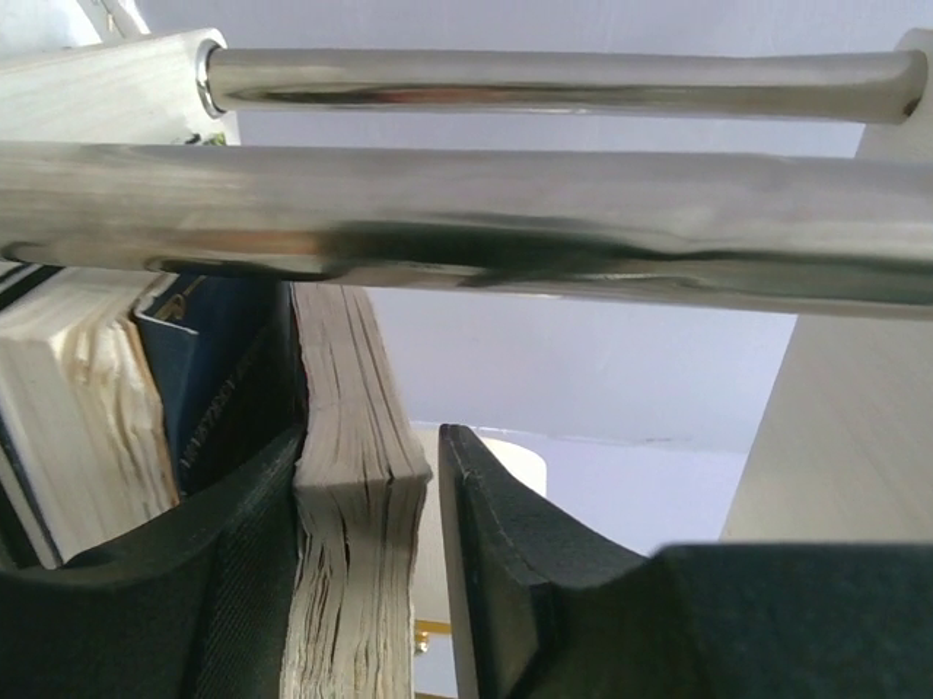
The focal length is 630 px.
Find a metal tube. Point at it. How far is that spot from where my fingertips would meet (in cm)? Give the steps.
Where the fingertips would meet: at (373, 436), depth: about 14.9 cm
Metal tube: at (863, 88), depth: about 22.3 cm
Forward = object depth - fingertip depth = 22.3 - 14.9 = 7.4 cm
Right of the fingertips: about 17.1 cm
Down from the fingertips: about -11.5 cm
Total distance = sqrt(forward^2 + right^2 + down^2) = sqrt(7.4^2 + 17.1^2 + (-11.5)^2) = 21.9 cm
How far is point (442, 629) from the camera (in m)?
0.516
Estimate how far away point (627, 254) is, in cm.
10.5
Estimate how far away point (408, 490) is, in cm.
12.2
